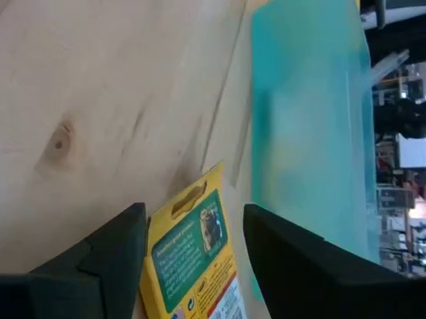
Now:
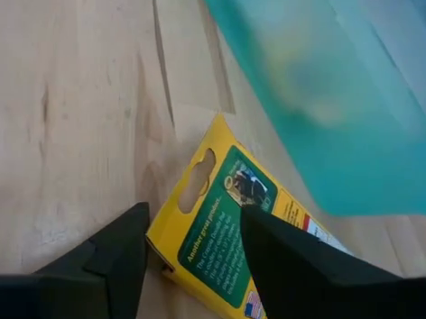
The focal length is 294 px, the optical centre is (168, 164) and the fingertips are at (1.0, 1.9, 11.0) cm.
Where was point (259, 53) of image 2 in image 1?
[271, 155]
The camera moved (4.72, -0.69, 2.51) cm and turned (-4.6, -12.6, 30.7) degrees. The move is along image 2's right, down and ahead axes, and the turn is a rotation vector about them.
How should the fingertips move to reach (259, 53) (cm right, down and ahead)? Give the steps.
Same point in image 1: (271, 155)
Lens distortion: small
With the camera's turn undone = (271, 155) rotated by (4.6, 12.6, -30.7) degrees = (321, 54)
Parallax in x = 321 - 259 = 62 px
Pixels from centre = 321 - 168 = 153 px
Depth = (focal length * move right - pixels from centre * move ahead) / parallax = (294 * 4.72 - 153 * 2.51) / 62 = (1387.68 - 384.03) / 62 = 1003.65 / 62 = 16.2 cm
Right of the camera = (x - centre x) * depth / focal length = (259 - 168) * 16.2 / 294 = 5.0 cm
Down from the camera = (y - centre y) * depth / focal length = (53 - 164) * 16.2 / 294 = -6.1 cm
From the fingertips = (right, down, depth) - fingertips = (5.0, -6.1, 16.2) - (1.0, 1.9, 11.0) = (4.0, -8.0, 5.2) cm
Between the fingers? no
